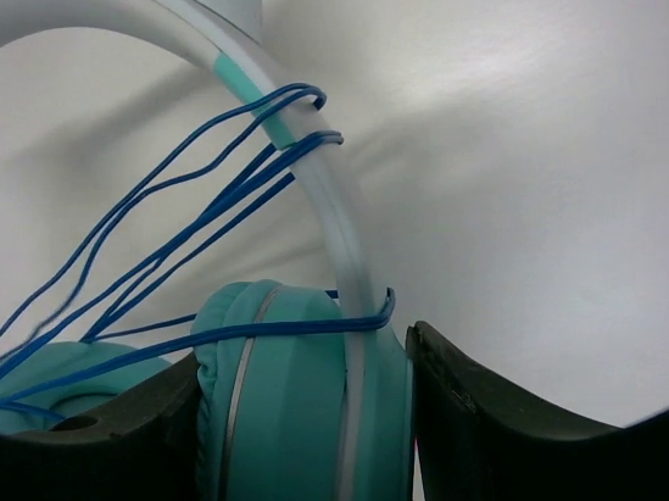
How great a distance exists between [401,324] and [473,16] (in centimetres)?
14.2

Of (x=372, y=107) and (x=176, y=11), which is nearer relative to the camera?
(x=176, y=11)

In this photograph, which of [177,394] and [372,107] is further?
[372,107]

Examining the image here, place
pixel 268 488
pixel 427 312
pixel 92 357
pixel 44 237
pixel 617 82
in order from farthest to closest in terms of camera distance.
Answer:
pixel 44 237 → pixel 427 312 → pixel 617 82 → pixel 92 357 → pixel 268 488

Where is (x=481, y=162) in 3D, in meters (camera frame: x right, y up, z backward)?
(0.065, 0.038, -0.211)

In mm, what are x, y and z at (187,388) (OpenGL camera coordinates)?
(-28, -26, -90)

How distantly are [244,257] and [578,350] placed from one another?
0.552 ft

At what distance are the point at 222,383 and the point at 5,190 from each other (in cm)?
25.7

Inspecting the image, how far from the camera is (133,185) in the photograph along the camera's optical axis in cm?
25.4

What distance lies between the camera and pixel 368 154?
222 millimetres

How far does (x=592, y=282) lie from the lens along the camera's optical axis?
0.213 meters

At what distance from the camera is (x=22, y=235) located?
0.280 m

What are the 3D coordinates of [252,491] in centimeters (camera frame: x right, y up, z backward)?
(-1.5, -4.3, -8.4)

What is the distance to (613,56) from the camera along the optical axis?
0.623 feet

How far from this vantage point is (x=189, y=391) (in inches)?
3.55

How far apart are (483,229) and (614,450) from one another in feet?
0.597

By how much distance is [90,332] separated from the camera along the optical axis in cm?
28.4

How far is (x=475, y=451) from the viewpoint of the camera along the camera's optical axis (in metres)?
0.080

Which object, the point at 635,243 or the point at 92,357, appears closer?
the point at 92,357

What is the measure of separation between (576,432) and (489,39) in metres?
0.179

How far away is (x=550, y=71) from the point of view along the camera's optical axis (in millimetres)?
196

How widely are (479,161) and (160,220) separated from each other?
0.165 m

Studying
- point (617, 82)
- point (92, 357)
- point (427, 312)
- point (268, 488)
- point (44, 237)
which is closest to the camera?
point (268, 488)
